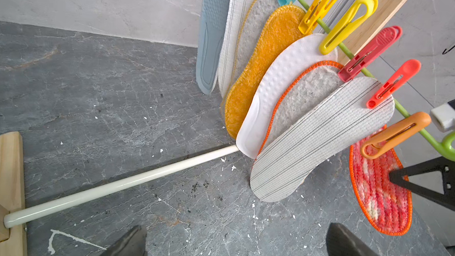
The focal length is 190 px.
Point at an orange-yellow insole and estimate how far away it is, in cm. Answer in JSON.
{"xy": [281, 32], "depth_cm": 22.9}
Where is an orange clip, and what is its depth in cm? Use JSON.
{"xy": [384, 141], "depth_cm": 18.4}
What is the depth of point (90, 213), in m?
0.24
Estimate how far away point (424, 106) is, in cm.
55.6
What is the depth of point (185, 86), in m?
0.44
